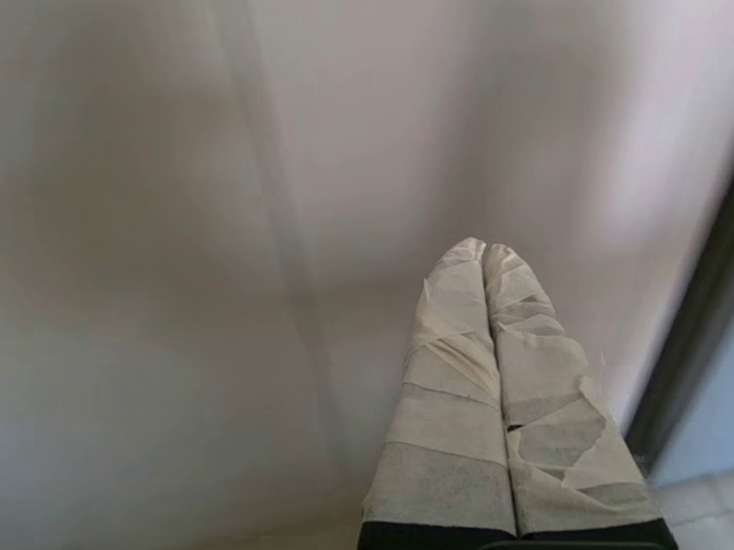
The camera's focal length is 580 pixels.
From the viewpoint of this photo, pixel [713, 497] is 1.058 m away.
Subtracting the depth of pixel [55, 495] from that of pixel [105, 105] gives -0.360 m.
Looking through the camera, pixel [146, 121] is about 0.519 m away.
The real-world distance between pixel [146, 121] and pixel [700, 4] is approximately 0.512 m.
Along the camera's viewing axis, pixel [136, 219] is 0.581 m out.
